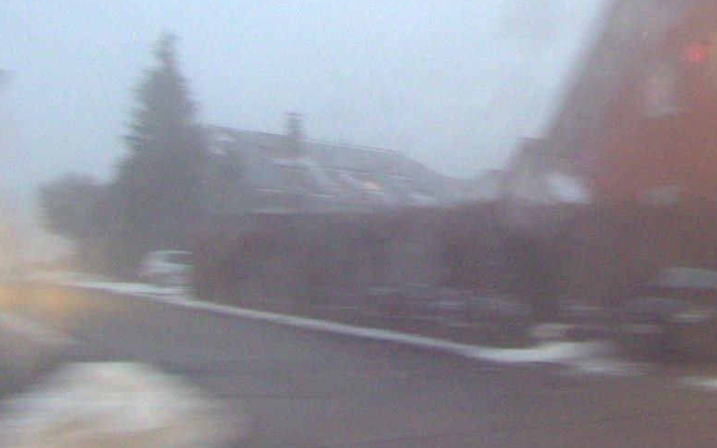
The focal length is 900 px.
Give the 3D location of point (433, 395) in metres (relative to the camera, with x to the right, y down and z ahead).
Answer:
(0.75, 1.62, 8.76)

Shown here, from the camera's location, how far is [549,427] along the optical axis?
7.45 m

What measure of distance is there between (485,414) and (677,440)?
174 cm

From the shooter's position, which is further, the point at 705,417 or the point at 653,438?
the point at 705,417

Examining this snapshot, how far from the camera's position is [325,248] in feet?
65.1

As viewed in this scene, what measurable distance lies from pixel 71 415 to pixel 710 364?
8186 mm

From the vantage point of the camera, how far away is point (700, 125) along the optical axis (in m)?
18.9

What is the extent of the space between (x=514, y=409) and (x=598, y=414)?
778 mm

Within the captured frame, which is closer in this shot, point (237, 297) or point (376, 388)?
point (376, 388)

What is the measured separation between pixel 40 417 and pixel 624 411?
5247 mm

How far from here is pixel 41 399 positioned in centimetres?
696

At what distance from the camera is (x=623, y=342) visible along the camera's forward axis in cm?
1234

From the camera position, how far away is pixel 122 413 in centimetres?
704

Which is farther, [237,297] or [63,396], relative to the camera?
[237,297]

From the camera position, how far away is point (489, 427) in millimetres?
7509

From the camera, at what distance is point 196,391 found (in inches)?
353

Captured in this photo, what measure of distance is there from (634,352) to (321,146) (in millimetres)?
10576

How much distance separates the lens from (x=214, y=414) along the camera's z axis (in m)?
7.63

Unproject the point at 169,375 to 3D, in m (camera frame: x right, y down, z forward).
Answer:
(-2.02, 1.58, 9.92)

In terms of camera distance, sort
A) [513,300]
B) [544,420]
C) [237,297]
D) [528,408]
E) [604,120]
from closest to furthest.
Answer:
[544,420] < [528,408] < [513,300] < [604,120] < [237,297]

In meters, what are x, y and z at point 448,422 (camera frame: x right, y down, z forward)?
(0.77, 1.62, 7.57)

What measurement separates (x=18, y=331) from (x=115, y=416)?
801 centimetres

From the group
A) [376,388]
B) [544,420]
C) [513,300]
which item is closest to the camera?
[544,420]
